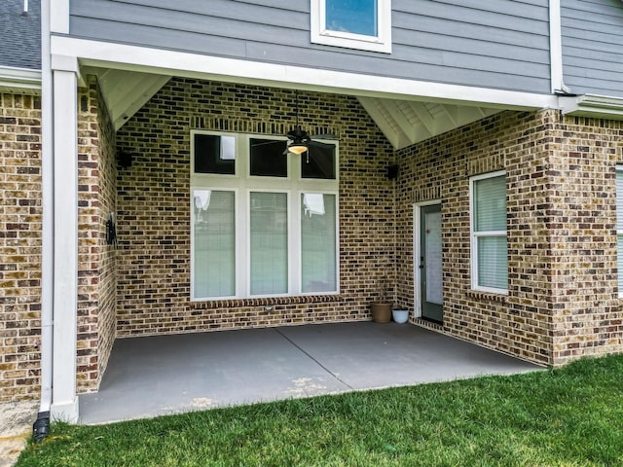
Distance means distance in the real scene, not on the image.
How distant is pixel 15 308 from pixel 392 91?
420cm

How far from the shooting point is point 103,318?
15.2 feet

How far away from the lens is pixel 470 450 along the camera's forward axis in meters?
3.01

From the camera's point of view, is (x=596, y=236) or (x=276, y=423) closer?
(x=276, y=423)

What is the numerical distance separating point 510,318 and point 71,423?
4.83 m

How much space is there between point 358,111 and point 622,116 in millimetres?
4039

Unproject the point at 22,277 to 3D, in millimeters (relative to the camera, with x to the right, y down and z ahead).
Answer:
(-2699, 414, 4094)

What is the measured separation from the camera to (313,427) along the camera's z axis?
3.41 meters

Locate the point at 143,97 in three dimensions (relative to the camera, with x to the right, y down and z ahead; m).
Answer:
(-2.35, -1.90, 6.12)

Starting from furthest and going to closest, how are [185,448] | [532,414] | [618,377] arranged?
[618,377] > [532,414] > [185,448]

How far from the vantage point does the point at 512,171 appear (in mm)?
5422

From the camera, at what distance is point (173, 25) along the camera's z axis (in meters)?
3.80

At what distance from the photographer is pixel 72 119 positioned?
3617 millimetres

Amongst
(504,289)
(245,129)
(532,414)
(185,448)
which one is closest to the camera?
(185,448)

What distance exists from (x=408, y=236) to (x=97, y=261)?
5251mm

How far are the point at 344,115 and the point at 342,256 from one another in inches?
100

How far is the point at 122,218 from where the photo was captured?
657 cm

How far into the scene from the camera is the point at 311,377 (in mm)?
4695

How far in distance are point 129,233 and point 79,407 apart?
3235 mm

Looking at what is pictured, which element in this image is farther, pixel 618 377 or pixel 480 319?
pixel 480 319

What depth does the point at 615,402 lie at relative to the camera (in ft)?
12.6

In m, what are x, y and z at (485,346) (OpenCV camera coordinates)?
(2.33, 1.52, 5.86)

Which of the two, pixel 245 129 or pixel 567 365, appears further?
pixel 245 129
